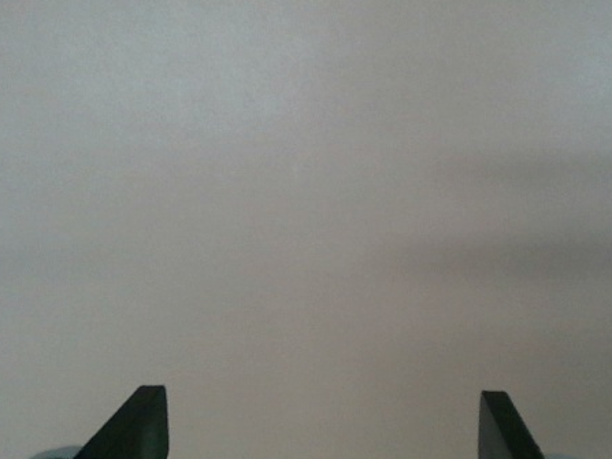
In this picture, how far from the camera is the spot at pixel column 121, row 182? A rough figure will do.
59cm
Compute the norm of the vector from the spot at pixel column 566, row 80 to the spot at pixel column 121, row 182. A rough figure will do.
48cm
Who's farther from the camera here, the spot at pixel column 140, row 403 or the spot at pixel column 460, row 263?
the spot at pixel column 460, row 263
